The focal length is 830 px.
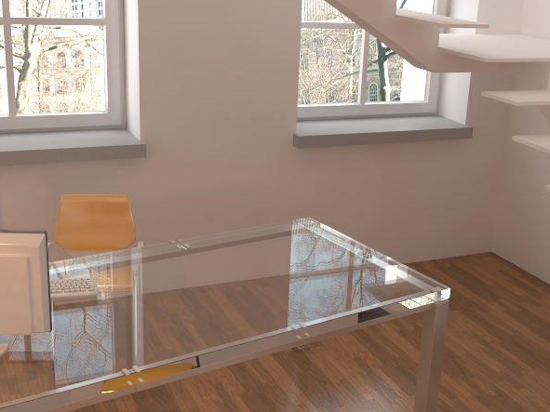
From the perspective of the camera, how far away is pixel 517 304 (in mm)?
5258

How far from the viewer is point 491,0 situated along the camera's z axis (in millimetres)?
5515

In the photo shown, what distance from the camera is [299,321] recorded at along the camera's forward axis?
3223 mm

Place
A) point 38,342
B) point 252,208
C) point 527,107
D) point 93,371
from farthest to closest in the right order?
point 527,107, point 252,208, point 38,342, point 93,371

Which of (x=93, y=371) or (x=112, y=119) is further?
(x=112, y=119)

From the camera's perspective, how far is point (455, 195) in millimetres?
5888

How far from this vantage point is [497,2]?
18.2ft

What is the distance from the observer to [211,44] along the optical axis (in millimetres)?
4865

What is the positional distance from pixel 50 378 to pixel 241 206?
102 inches

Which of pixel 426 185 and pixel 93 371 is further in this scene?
pixel 426 185

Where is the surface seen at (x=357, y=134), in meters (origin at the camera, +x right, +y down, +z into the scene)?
(0.54, -0.46, 5.33)

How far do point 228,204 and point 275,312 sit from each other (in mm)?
1983

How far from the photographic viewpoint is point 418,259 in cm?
593

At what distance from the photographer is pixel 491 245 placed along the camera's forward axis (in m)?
6.16

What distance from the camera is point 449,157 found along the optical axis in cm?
577

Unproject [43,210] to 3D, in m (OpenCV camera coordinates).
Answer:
(-1.30, 0.03, 4.78)

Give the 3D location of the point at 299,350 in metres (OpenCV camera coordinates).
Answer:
(0.14, 0.80, 4.58)

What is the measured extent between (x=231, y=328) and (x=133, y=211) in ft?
6.59

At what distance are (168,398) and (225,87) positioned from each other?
1891 mm

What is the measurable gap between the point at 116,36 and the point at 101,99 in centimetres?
193

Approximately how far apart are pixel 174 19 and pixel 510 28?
2381mm

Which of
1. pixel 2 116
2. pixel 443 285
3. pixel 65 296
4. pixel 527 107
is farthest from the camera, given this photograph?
pixel 527 107

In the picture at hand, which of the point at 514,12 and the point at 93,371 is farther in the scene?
the point at 514,12
